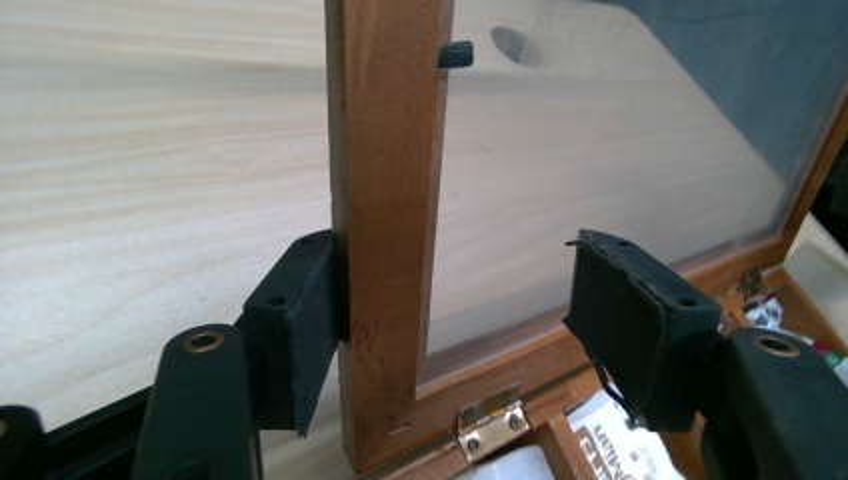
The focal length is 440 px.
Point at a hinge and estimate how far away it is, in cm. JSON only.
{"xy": [493, 421], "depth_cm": 12.9}
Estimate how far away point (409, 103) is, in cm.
7.4
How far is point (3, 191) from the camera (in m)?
0.155
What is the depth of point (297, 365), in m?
0.070
